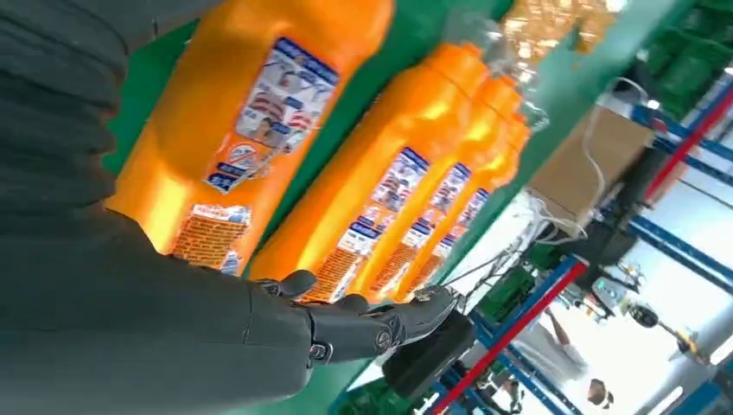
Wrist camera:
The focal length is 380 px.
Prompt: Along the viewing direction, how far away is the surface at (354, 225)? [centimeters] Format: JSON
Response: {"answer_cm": 31.7}

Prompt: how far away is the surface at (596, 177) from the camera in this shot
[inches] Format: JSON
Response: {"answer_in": 28.2}

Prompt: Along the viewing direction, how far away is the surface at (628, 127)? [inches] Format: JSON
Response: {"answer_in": 28.1}

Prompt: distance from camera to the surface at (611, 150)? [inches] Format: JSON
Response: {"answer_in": 28.2}

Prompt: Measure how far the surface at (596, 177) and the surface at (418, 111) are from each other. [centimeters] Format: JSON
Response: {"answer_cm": 58.5}

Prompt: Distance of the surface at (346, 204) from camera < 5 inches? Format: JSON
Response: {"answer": false}

